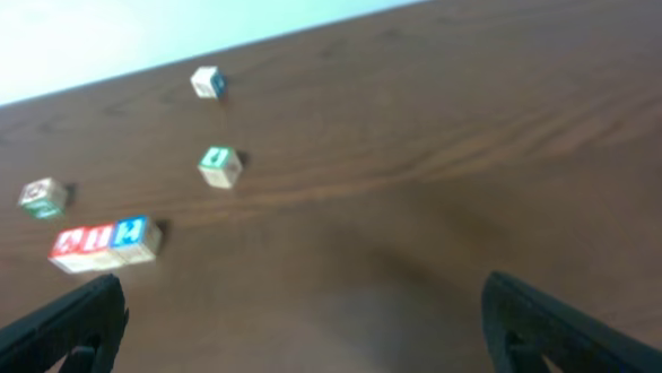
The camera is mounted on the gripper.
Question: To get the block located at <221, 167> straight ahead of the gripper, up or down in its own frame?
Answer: Down

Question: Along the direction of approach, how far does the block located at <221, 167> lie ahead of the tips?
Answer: Around 26.0 centimeters

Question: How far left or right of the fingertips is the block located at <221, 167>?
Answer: Left 7.7 centimeters

